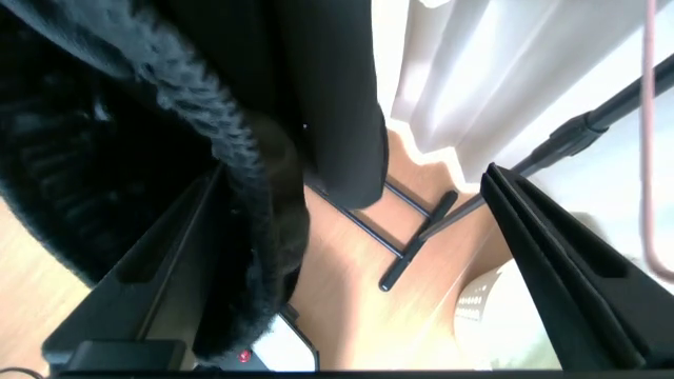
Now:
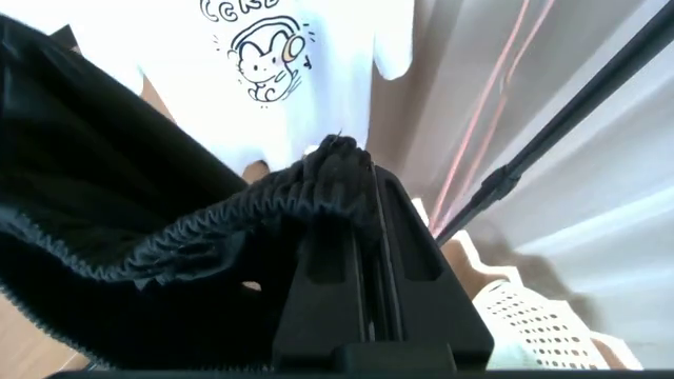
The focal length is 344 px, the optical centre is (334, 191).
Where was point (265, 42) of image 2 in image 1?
out of view
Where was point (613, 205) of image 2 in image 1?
out of view
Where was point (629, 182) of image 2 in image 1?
out of view
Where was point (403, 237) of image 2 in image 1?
on the gripper
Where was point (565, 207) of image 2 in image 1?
[629, 161]
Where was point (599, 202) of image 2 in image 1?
out of view
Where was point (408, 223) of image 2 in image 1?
on the gripper
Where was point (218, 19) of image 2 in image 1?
out of view
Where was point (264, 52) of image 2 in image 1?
out of view
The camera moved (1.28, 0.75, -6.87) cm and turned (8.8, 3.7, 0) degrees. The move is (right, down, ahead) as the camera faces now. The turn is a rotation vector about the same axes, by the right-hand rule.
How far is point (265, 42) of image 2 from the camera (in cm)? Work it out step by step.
Match in image 1: out of view, so can't triangulate
Depth ≈ 56.5 cm
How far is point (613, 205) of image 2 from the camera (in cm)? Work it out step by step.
Match in image 1: out of view, so can't triangulate
Depth ≈ 65.8 cm
